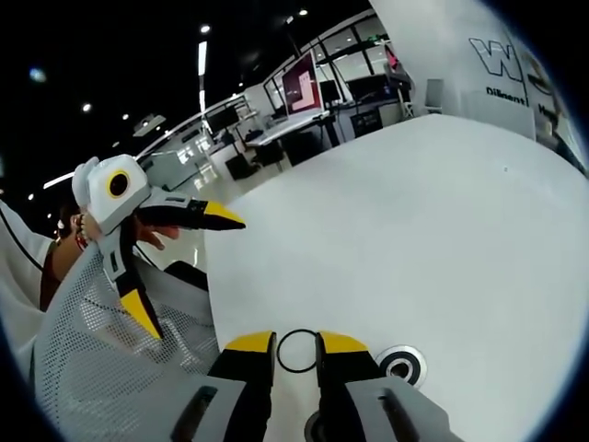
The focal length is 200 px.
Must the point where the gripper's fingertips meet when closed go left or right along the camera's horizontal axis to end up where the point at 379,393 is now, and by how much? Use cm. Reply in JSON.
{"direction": "right", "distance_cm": 2.2}

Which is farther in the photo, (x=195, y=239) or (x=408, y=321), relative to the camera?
(x=195, y=239)

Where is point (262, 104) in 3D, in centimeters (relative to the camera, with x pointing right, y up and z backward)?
(-92.6, 366.1, -443.7)

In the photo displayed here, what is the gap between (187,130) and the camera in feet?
13.495

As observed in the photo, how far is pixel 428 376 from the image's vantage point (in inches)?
3.64

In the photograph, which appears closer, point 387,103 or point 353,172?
point 353,172

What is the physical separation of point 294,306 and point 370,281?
0.083 meters

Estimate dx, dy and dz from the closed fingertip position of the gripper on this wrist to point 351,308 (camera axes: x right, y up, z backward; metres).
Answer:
(0.048, -0.006, -0.045)

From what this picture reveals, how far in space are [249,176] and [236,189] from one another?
47.5cm

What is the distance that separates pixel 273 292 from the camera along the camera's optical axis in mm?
220

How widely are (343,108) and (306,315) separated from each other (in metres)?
2.171

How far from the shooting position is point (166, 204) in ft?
0.593

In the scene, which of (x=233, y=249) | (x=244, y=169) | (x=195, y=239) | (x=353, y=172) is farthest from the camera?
(x=244, y=169)

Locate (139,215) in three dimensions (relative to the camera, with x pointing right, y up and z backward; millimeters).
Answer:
(-184, 24, -173)

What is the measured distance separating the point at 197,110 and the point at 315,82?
5359 millimetres

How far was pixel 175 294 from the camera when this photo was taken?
22.3 cm

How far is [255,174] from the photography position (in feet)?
11.488

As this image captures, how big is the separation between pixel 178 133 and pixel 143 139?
103.8cm

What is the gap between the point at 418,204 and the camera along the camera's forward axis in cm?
23.9

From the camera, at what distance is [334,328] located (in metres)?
0.161

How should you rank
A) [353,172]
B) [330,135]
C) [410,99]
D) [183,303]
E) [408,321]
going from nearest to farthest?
[408,321]
[183,303]
[353,172]
[330,135]
[410,99]

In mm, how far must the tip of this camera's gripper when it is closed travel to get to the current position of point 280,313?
74

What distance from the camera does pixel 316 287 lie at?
204 mm

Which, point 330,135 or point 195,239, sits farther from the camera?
point 195,239

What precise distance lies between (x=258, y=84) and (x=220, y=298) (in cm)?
577.8

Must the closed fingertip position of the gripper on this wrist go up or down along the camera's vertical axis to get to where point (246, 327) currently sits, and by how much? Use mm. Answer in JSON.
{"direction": "down", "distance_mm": 38}

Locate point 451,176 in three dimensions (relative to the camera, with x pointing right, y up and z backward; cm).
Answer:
(28.3, 11.0, -25.8)
